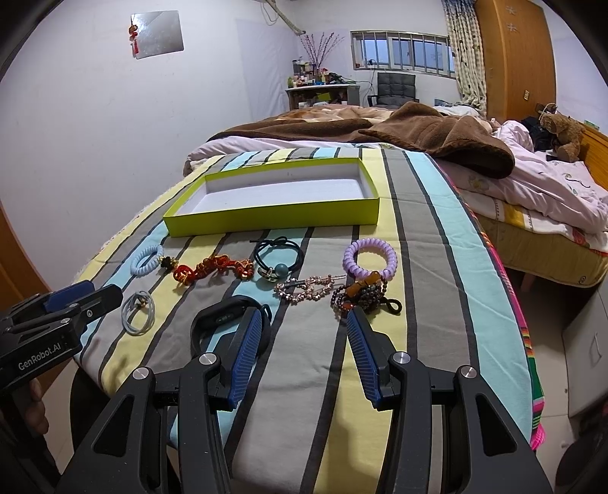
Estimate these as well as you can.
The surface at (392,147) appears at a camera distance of 60.5cm.
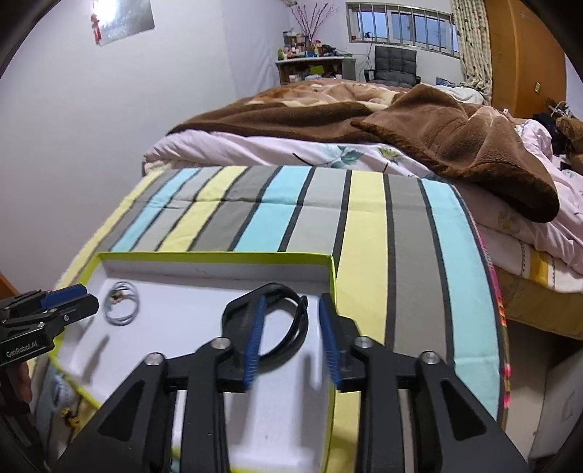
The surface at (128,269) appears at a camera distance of 20.8cm.
